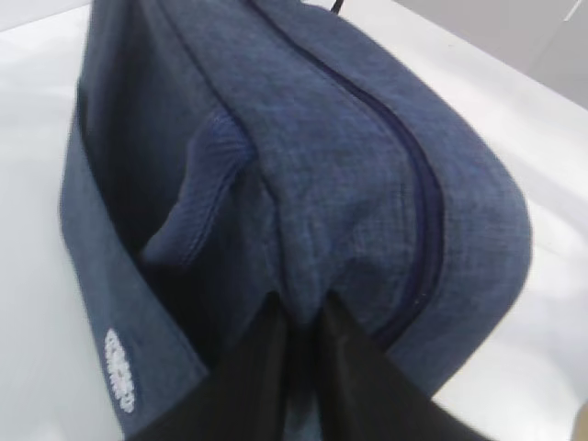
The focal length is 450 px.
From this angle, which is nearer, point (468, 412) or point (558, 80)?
point (468, 412)

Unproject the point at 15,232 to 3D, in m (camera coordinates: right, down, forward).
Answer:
(-0.176, 0.017, 0.288)

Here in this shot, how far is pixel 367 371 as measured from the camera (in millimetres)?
80

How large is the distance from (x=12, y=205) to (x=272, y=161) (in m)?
0.26

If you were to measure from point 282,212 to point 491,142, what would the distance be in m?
0.44

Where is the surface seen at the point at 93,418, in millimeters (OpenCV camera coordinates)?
(-105, 111, 237)

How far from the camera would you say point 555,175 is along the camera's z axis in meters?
0.48

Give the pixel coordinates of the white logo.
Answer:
(120, 371)

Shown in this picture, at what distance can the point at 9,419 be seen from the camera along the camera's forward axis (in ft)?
0.75

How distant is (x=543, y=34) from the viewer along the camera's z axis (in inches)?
27.51

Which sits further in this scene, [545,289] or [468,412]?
[545,289]

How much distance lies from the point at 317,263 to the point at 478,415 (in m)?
0.25

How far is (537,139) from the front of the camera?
0.52 meters

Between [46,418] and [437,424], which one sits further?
[46,418]

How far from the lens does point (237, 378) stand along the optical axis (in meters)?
0.08

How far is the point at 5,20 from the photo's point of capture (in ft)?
1.31

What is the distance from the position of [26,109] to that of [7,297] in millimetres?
159

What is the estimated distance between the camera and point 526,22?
2.308 feet
